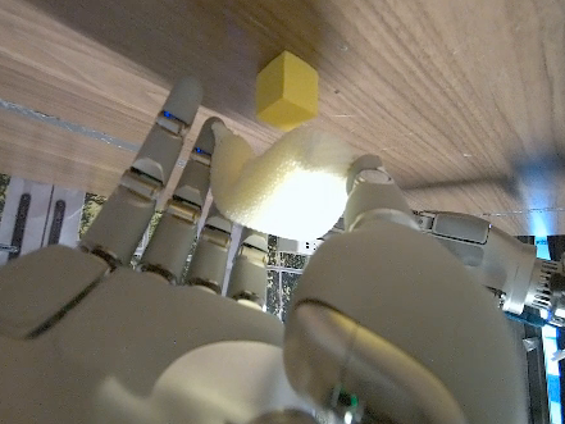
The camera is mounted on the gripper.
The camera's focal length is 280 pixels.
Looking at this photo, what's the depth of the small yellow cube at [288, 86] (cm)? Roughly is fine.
Somewhere near 15 centimeters.
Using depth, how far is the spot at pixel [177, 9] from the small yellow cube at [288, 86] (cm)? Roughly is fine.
About 6 centimeters, straight-line.
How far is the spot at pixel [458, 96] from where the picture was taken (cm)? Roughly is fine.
That's 19 centimeters.
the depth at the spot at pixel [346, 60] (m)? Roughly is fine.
That's 0.16 meters.
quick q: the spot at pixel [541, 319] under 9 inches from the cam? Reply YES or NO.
NO
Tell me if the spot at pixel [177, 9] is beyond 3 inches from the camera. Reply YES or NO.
YES
